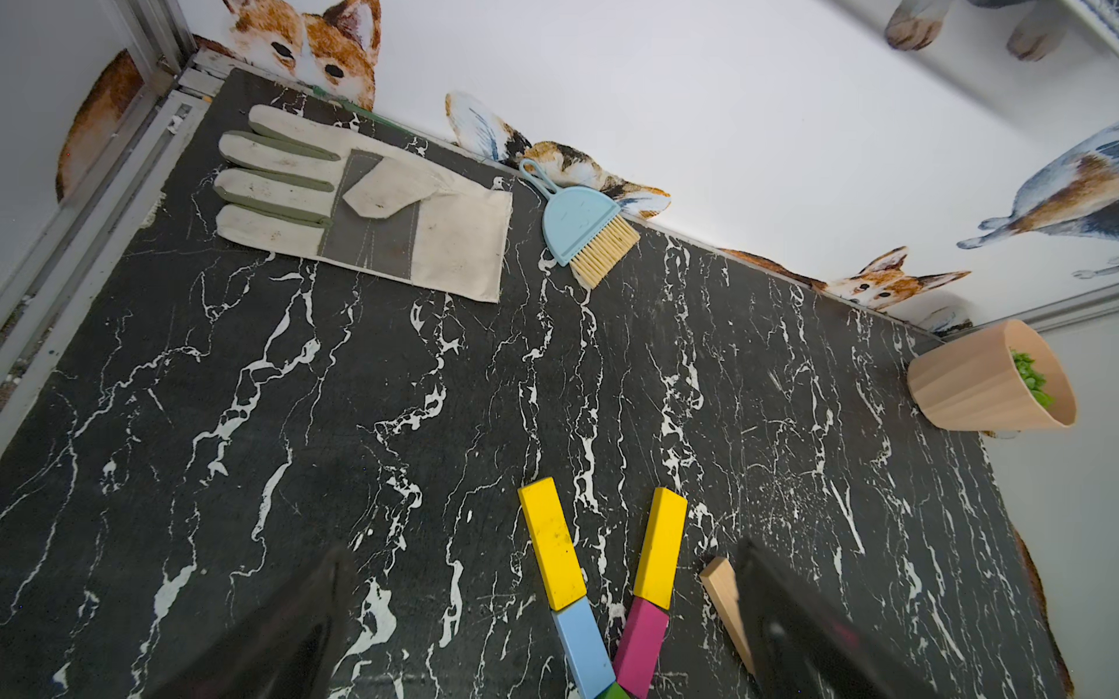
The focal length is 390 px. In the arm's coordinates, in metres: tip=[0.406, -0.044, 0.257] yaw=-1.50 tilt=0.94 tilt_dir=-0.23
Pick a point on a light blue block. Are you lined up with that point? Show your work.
Light blue block: pixel (584, 649)
Going straight down, the gripper lands at: (429, 534)
Offset right in the picture ≈ 0.122 m
Offset up in the picture ≈ -0.076 m
Picture right, in the arm's axes = (cos(yaw), sin(yaw)) = (cos(-1.50), sin(-1.50)) = (0.071, -0.997)
Picture up, in the arm's axes = (-sin(yaw), cos(yaw)) = (0.997, 0.071)
Move = offset right · picture right + offset up · picture up = 0.122 · (0.071, -0.997) + (-0.076) · (0.997, 0.071) = (-0.067, -0.127) m
Target = tip + move = (0.406, -0.044) + (-0.067, -0.127) = (0.339, -0.171) m
Distance to move = √((-0.067)² + (-0.127)²) = 0.144 m
Lined up (within 0.02 m)? 0.144 ≥ 0.02, so no
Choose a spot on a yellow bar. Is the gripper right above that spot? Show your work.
Yellow bar: pixel (553, 547)
Going straight down, the gripper lands at: (429, 534)
Offset right in the picture ≈ 0.097 m
Offset up in the picture ≈ -0.010 m
Picture right, in the arm's axes = (cos(yaw), sin(yaw)) = (cos(-1.50), sin(-1.50)) = (0.071, -0.997)
Picture up, in the arm's axes = (-sin(yaw), cos(yaw)) = (0.997, 0.071)
Move = offset right · picture right + offset up · picture up = 0.097 · (0.071, -0.997) + (-0.010) · (0.997, 0.071) = (-0.003, -0.097) m
Target = tip + move = (0.406, -0.044) + (-0.003, -0.097) = (0.403, -0.141) m
Distance to move = √((-0.003)² + (-0.097)²) = 0.097 m
Lined up (within 0.02 m)? 0.097 ≥ 0.02, so no
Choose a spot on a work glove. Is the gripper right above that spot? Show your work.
Work glove: pixel (332, 197)
Going straight down, the gripper lands at: (429, 534)
Offset right in the picture ≈ -0.116 m
Offset up in the picture ≈ 0.260 m
Picture right, in the arm's axes = (cos(yaw), sin(yaw)) = (cos(-1.50), sin(-1.50)) = (0.071, -0.997)
Picture up, in the arm's axes = (-sin(yaw), cos(yaw)) = (0.997, 0.071)
Move = offset right · picture right + offset up · picture up = -0.116 · (0.071, -0.997) + 0.260 · (0.997, 0.071) = (0.251, 0.134) m
Target = tip + move = (0.406, -0.044) + (0.251, 0.134) = (0.657, 0.090) m
Distance to move = √(0.251² + 0.134²) = 0.285 m
Lined up (within 0.02 m)? 0.285 ≥ 0.02, so no
